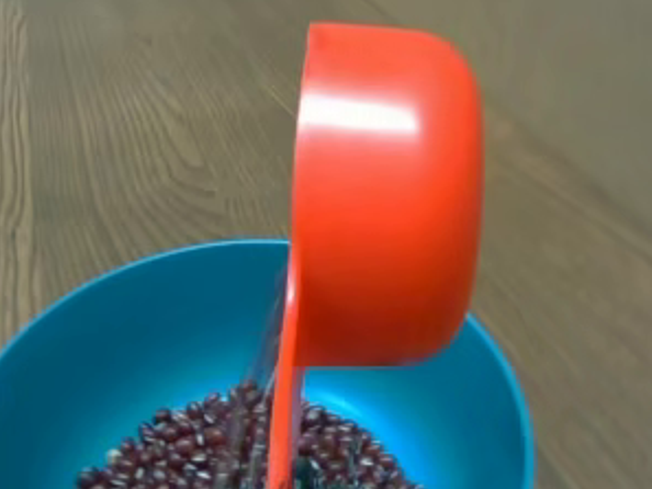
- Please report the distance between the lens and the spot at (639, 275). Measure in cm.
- 42.6 cm
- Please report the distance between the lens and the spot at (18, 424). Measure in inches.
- 9.0 in
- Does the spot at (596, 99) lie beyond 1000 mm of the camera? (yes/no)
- no
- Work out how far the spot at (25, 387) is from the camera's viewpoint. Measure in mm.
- 232 mm
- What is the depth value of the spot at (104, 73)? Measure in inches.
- 25.8 in
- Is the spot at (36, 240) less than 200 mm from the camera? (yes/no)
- no
